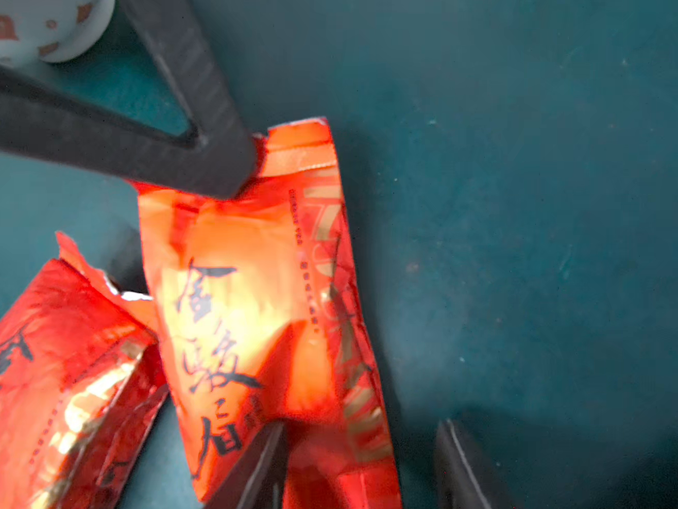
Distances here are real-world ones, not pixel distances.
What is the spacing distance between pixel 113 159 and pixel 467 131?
0.10 meters

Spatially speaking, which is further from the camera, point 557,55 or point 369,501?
point 557,55

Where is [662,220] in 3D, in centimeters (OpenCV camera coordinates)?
(9.7, -0.9, 10.0)

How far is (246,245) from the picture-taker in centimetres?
9.0

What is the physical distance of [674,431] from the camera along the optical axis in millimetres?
90

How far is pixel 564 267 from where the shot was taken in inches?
4.07

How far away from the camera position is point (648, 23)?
113mm

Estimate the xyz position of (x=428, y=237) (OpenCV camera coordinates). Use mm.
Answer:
(30, -5, 114)

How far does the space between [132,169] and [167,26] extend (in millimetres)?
28

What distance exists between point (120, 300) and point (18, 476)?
48 mm

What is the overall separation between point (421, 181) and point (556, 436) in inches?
3.18

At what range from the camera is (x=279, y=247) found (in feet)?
0.29

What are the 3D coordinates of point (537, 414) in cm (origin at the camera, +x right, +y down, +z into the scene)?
(5.7, 4.2, 9.7)

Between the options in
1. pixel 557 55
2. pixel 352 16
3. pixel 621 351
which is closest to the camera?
pixel 621 351

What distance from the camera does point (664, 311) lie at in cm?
9.6

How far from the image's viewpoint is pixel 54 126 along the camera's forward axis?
0.211ft

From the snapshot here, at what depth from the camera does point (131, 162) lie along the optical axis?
7.4 cm

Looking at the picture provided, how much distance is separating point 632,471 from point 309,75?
6.16 inches

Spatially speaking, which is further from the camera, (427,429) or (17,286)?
(17,286)

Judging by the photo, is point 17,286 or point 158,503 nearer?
point 158,503

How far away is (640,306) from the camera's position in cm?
9.7

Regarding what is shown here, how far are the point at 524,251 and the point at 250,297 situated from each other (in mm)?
83

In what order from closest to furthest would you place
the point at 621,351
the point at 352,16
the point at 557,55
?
the point at 621,351
the point at 557,55
the point at 352,16
